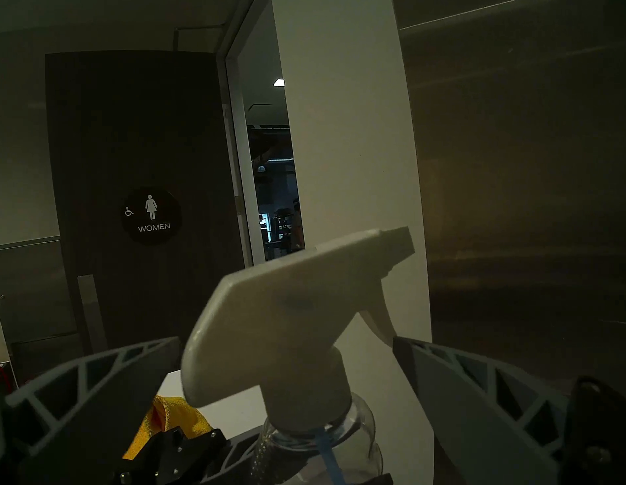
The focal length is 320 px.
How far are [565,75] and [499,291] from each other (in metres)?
0.117

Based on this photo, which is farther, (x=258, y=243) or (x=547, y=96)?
(x=258, y=243)

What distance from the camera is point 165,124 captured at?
161.2cm

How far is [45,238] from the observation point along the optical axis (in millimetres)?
1470

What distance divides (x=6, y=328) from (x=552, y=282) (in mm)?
2215

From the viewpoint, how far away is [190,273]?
1680mm

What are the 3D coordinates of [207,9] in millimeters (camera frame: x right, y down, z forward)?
(-517, -1186, 1476)

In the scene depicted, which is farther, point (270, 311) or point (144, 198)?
point (144, 198)

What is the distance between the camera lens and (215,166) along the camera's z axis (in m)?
1.759

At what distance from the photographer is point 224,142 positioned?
179.1cm

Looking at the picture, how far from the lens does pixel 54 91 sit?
1.313 m

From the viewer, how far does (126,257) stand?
59.74 inches

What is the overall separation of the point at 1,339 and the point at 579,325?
7.461 ft

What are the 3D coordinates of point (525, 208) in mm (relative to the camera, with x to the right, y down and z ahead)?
(111, -18, 163)

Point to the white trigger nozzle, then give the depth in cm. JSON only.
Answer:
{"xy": [295, 311], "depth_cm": 9.8}

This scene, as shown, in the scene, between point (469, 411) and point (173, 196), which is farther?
point (173, 196)

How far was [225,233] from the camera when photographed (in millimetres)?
1786

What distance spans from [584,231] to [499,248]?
0.048m
